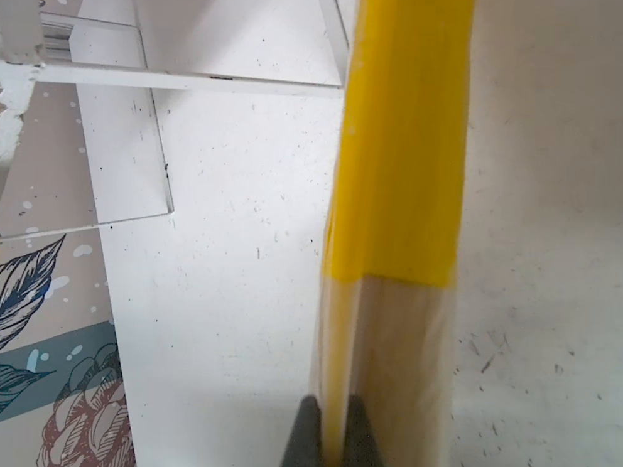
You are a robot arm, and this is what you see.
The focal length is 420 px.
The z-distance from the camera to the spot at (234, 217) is 359 millimeters.
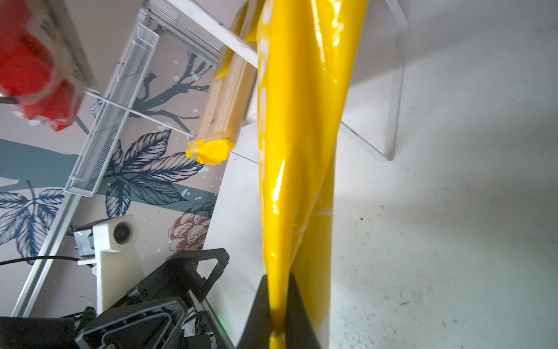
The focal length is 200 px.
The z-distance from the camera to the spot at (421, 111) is 240 millimeters.
